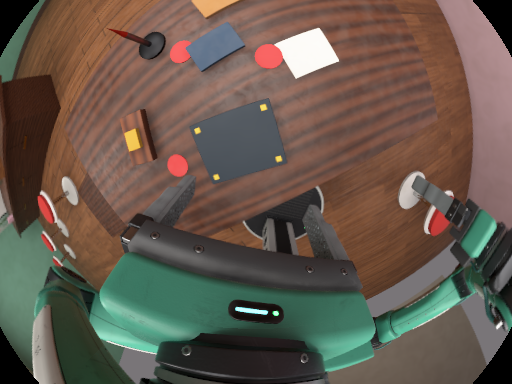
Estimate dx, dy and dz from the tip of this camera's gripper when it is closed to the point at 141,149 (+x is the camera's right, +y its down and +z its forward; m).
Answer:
(-0.337, -0.134, 0.267)

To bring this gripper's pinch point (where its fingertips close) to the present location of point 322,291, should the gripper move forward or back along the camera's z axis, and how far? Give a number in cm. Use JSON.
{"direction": "back", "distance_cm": 10.2}

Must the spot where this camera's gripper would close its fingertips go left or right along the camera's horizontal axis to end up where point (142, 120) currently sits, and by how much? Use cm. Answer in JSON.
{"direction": "left", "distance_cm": 31.8}

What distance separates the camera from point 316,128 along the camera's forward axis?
429 mm

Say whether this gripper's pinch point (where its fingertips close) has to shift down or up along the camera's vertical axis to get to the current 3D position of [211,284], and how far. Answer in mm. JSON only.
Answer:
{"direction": "down", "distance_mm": 25}

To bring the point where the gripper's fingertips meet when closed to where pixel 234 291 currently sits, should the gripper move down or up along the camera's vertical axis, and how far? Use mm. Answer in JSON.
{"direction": "down", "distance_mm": 28}

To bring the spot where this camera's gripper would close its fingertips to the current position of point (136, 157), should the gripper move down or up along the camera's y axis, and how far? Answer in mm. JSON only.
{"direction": "up", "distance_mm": 113}

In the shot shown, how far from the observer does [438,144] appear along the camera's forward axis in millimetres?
1077

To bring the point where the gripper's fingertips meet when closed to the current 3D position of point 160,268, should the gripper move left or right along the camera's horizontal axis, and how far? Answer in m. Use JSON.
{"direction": "left", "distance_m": 0.031}

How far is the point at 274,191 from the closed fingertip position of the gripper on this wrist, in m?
0.360

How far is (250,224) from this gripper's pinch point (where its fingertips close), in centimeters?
106.2

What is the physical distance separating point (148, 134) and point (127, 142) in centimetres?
7.2

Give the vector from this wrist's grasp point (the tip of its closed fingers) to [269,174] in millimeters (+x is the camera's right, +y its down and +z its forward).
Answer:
(42, -57, 331)

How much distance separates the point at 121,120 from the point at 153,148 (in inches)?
5.75

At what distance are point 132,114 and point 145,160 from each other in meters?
0.147

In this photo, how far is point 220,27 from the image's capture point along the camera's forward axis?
0.292 m

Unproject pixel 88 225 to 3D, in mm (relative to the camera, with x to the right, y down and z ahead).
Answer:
(-2502, 500, 1712)

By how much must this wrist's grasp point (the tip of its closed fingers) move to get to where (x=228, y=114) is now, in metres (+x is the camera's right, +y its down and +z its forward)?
(-0.065, -0.201, 0.238)

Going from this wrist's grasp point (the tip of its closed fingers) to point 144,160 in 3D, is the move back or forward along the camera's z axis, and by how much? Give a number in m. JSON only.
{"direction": "forward", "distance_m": 0.283}

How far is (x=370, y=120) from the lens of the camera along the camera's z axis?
1.328 ft
